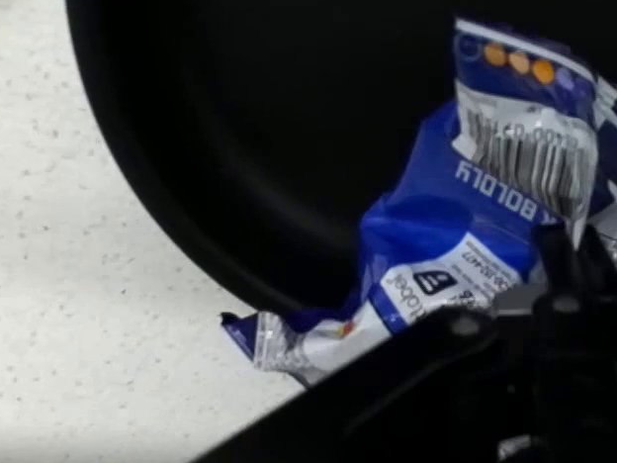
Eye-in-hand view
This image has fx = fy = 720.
Question: The black frying pan at column 239, row 46 from the crumpled blue snack bag at column 443, row 194, distance?
A. 3 cm
B. 6 cm
C. 13 cm
D. 1 cm
Answer: C

Question: which is deeper the crumpled blue snack bag at column 443, row 194 or the black frying pan at column 239, row 46
A. the crumpled blue snack bag
B. the black frying pan
Answer: B

Question: What's the z-distance of the spot at column 492, row 258 from the camera?
A. 24 cm
B. 16 cm
C. 11 cm
Answer: B

Question: Determine whether the spot at column 35, row 364 is positioned farther from the camera than the spot at column 81, row 136.
A. No
B. Yes
Answer: B

Question: what is distance of the spot at column 449, row 334 to the camera
A. 12 cm
B. 6 cm
Answer: A

